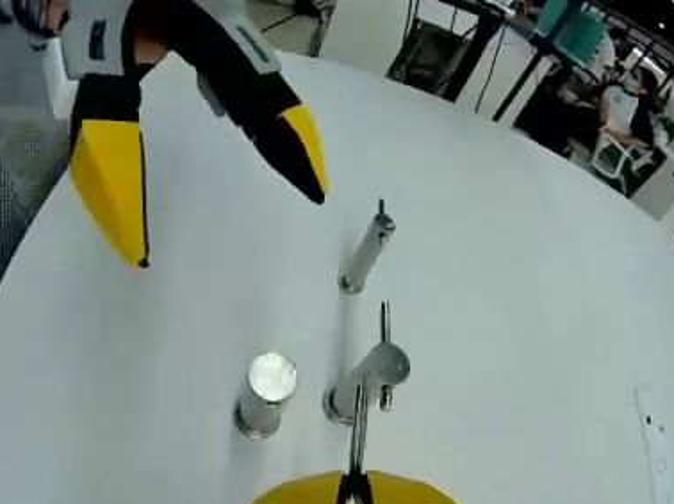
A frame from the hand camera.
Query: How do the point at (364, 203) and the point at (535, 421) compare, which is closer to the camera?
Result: the point at (535, 421)
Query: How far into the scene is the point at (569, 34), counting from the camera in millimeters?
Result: 1248 mm
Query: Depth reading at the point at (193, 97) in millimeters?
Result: 351 mm
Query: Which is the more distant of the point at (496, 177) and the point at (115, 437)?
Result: the point at (496, 177)
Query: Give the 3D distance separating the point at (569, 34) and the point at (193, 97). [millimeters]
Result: 1705 mm
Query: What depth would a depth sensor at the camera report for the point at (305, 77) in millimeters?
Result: 442 mm
